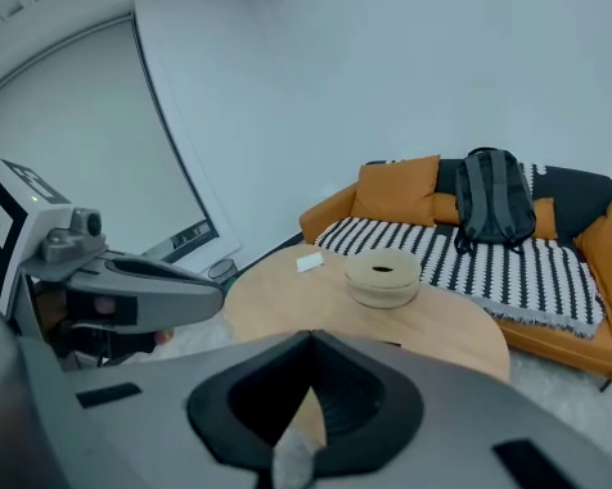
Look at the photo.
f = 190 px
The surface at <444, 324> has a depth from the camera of 407 millimetres.
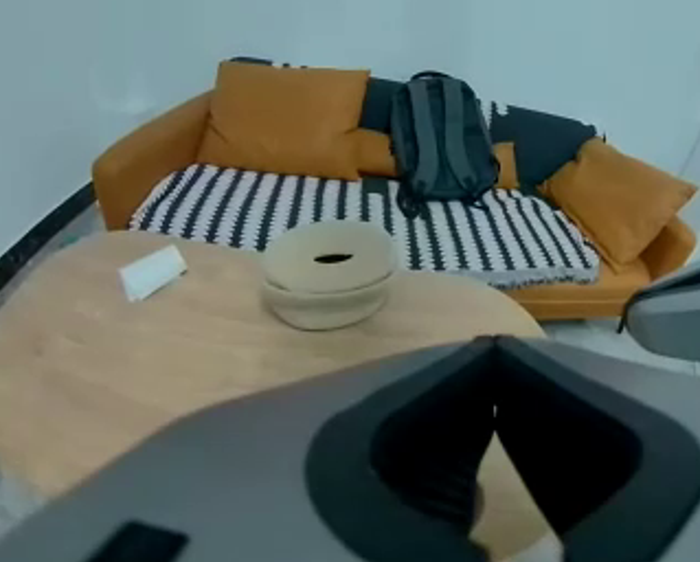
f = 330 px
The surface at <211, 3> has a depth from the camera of 1000 millimetres.
